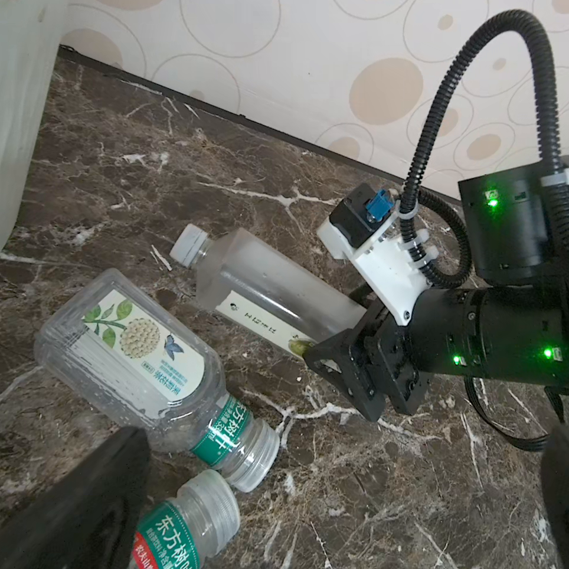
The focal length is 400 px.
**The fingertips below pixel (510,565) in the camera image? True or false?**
False.

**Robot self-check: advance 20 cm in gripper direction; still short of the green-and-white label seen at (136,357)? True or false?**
false

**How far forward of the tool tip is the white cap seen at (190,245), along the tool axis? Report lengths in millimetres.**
About 208 mm.

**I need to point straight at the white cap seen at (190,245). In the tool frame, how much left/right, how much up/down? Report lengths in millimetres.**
The sideways and vertical offset from the gripper's axis to the white cap seen at (190,245) is 115 mm left and 63 mm down.

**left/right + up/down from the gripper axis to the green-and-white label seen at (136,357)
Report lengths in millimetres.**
Move the gripper 122 mm left and 85 mm down.

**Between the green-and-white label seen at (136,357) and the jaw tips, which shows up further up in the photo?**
The green-and-white label seen at (136,357) is further up in the photo.

